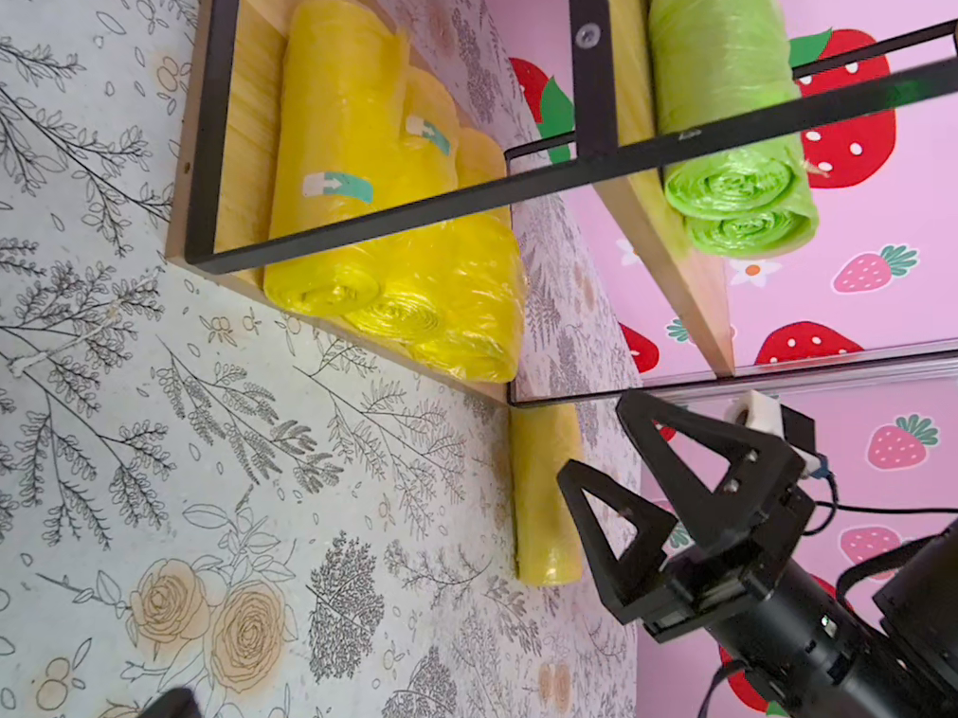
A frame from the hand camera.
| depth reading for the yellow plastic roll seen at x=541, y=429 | 48 centimeters. |
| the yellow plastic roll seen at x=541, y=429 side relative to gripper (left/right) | Right. |
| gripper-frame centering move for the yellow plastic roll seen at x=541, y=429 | 2 centimeters to the right, 18 centimeters down. |
